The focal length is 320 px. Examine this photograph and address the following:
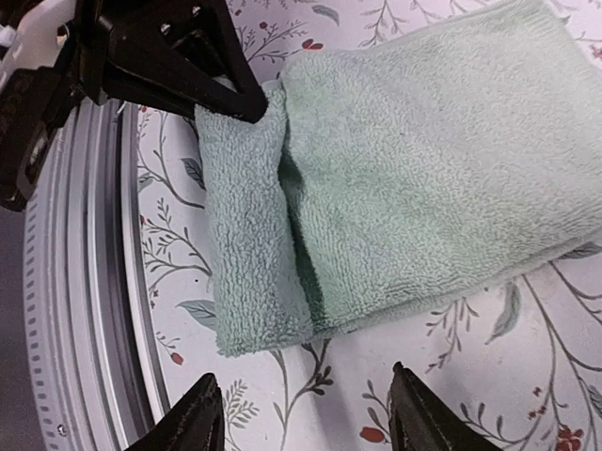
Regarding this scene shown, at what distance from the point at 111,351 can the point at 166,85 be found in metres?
0.163

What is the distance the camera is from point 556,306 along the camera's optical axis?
101 millimetres

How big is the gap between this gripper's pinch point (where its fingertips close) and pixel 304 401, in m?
0.041

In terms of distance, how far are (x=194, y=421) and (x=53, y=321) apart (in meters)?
0.206

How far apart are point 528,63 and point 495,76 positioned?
0.022 metres

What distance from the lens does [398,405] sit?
0.090 meters

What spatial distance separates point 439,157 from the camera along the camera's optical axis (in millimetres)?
110

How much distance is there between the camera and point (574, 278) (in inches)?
3.98

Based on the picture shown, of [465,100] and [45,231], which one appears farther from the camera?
[45,231]

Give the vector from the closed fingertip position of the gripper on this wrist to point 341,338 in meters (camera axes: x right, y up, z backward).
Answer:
(0.015, 0.004, -0.035)

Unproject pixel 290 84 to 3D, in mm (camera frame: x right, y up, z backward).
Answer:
(-6, 68, -145)

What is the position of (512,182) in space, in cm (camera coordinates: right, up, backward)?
(7.5, 1.5, -9.8)

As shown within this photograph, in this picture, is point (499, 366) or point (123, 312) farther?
point (123, 312)

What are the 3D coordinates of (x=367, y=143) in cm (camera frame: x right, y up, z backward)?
(2.6, 3.2, -12.3)

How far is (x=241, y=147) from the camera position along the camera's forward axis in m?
0.132

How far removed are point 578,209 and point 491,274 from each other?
42 mm

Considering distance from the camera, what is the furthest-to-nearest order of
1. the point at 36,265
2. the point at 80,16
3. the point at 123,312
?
1. the point at 36,265
2. the point at 123,312
3. the point at 80,16

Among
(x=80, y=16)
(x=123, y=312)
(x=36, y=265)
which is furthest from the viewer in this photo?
(x=36, y=265)

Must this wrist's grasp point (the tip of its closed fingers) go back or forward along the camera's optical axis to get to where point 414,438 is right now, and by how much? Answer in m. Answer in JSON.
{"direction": "back", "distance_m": 0.019}

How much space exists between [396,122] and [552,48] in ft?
0.330

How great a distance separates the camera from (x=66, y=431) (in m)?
0.161

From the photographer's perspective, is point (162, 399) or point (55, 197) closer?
point (162, 399)

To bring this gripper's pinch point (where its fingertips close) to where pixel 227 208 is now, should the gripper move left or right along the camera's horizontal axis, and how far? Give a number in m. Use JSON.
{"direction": "left", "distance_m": 0.029}

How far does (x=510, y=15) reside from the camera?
0.121 m

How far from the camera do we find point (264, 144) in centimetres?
13.6

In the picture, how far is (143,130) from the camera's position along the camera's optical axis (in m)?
0.204

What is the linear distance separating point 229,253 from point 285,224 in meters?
0.025
